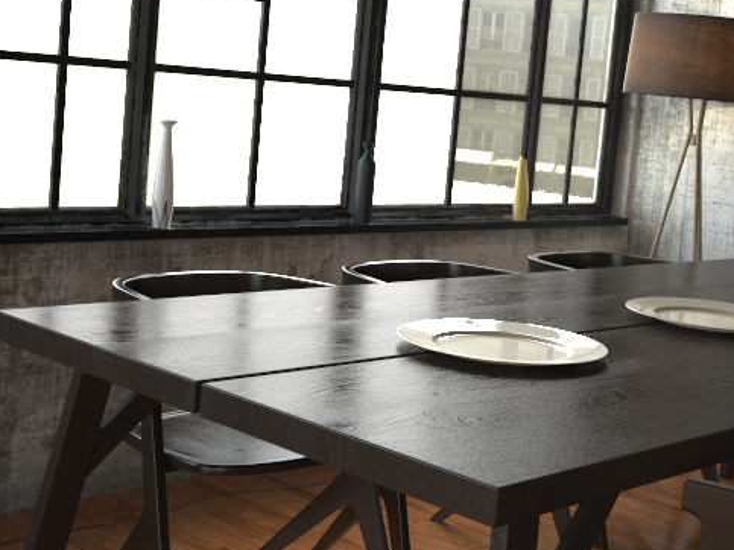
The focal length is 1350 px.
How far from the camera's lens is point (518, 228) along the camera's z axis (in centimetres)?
661

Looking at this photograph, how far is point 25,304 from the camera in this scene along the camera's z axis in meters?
4.80

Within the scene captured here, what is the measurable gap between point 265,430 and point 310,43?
324 cm

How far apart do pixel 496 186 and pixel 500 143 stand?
21 centimetres

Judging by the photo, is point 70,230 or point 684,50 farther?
point 684,50

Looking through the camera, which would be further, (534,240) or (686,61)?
(534,240)

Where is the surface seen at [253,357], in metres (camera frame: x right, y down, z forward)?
(-0.25, 0.18, 3.05)

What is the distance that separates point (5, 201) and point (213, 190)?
35.2 inches

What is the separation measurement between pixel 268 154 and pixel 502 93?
1472 millimetres

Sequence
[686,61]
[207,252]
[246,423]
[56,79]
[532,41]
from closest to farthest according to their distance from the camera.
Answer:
[246,423]
[56,79]
[207,252]
[686,61]
[532,41]

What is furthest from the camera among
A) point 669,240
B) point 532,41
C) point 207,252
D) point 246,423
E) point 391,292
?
point 669,240

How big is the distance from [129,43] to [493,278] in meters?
1.63

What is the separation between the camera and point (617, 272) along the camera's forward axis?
4964 millimetres

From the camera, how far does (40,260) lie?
15.8 feet

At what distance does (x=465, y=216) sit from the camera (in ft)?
21.1

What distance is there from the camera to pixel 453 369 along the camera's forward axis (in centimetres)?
308

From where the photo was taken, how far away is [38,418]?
4.92 metres

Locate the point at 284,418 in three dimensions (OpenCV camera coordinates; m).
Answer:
(-0.15, 0.27, 2.59)

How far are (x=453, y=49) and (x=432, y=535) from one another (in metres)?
2.37

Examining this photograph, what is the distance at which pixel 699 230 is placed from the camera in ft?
21.6

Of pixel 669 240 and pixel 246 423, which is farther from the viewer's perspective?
pixel 669 240

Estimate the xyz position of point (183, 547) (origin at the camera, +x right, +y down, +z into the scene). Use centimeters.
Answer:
(-62, 92, 468)

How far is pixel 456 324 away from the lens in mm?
3547
